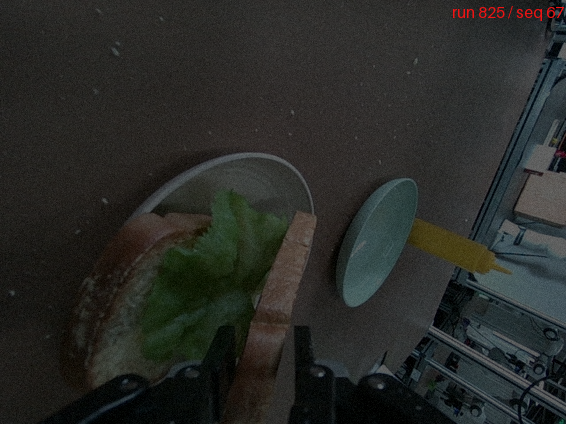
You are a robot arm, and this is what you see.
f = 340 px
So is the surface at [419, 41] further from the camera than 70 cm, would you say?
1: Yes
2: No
2
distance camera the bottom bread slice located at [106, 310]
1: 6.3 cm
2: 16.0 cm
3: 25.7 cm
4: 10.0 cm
2
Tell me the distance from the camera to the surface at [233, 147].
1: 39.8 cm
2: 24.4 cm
2
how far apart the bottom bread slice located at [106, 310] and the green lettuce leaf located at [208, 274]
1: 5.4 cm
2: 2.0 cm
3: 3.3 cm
1
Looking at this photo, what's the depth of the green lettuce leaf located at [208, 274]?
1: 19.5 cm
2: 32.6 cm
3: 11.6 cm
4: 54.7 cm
1
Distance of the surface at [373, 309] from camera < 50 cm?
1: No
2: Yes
1
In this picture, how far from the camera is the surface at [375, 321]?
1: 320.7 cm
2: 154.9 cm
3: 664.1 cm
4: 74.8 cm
4
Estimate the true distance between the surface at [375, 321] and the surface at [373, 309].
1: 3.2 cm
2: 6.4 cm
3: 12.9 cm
2
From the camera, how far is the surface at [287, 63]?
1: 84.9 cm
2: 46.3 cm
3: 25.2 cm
3
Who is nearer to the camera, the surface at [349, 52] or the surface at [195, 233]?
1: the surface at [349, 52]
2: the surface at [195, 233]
2
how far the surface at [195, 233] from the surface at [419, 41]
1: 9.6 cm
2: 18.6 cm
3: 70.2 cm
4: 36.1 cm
4
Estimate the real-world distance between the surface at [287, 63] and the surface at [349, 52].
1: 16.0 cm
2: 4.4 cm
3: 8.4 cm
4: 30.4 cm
3
